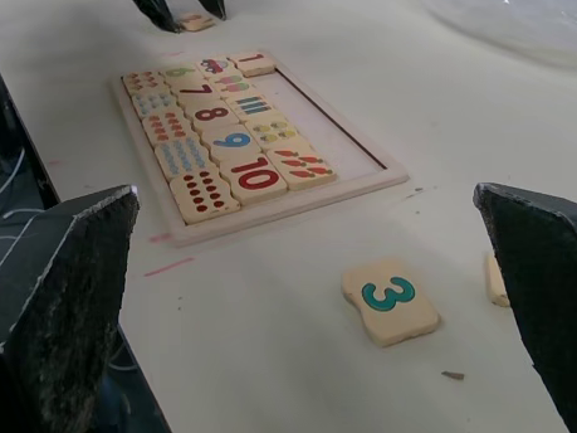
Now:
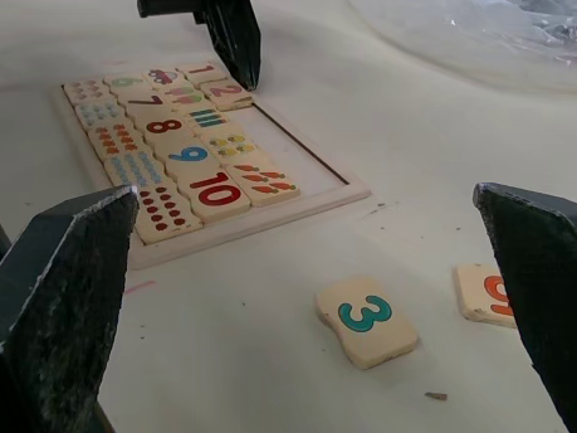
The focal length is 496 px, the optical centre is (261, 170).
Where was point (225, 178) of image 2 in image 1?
[265, 162]
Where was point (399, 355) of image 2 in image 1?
[419, 335]
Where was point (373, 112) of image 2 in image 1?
[421, 96]
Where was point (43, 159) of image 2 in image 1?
[101, 146]
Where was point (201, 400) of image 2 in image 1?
[227, 366]
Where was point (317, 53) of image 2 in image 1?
[368, 37]
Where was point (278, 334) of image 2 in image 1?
[303, 310]
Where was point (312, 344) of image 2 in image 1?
[335, 320]
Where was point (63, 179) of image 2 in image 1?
[118, 164]
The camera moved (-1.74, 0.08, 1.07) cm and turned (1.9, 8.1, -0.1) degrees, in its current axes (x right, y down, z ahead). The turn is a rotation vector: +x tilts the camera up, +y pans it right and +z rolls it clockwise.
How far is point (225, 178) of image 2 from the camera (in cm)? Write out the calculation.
Same point in image 1: (265, 162)
Lens distortion: small
With the camera's turn undone = (265, 162) rotated by (-1.9, -8.1, 0.1) degrees = (194, 178)
Disparity in x = 194 − 225 = -31 px
Pixels from centre = 194 − 261 = -67 px
Depth = (focal length × move right − pixels from centre × move ahead) ÷ disparity = (496 × (-1.74) − (-67) × 1.07) ÷ (-31) = (-863.04 − (-71.69)) ÷ (-31) = -791.35 ÷ (-31) = 25.5 cm
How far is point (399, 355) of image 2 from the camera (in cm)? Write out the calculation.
Same point in image 1: (419, 335)
Lens distortion: small
With the camera's turn undone = (419, 335) rotated by (-1.9, -8.1, 0.1) degrees = (346, 348)
Disparity in x = 346 − 399 = -53 px
Pixels from centre = 346 − 261 = 85 px
Depth = (focal length × move right − pixels from centre × move ahead) ÷ disparity = (496 × (-1.74) − 85 × 1.07) ÷ (-53) = (-863.04 − 90.95) ÷ (-53) = -953.99 ÷ (-53) = 18.0 cm
